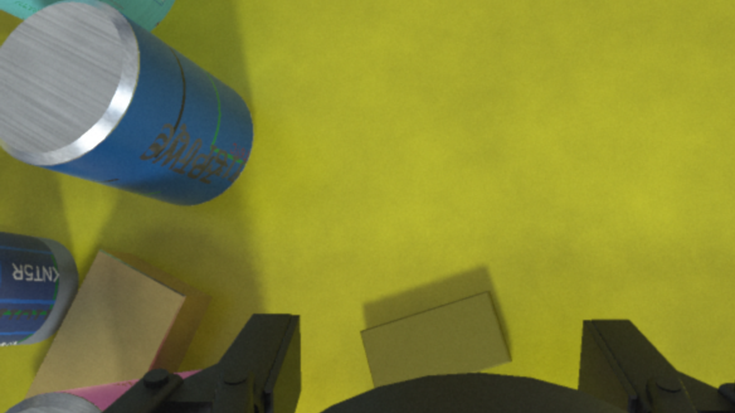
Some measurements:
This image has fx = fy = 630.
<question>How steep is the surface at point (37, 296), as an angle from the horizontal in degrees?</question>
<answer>approx. 90°</answer>
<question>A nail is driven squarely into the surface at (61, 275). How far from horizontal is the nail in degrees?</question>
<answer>approx. 1°</answer>
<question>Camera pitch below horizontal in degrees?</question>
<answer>approx. 71°</answer>
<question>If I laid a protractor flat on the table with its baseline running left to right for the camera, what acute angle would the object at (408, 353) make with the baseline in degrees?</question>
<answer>approx. 16°</answer>
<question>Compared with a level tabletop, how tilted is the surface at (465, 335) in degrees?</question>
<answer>approx. 0°</answer>
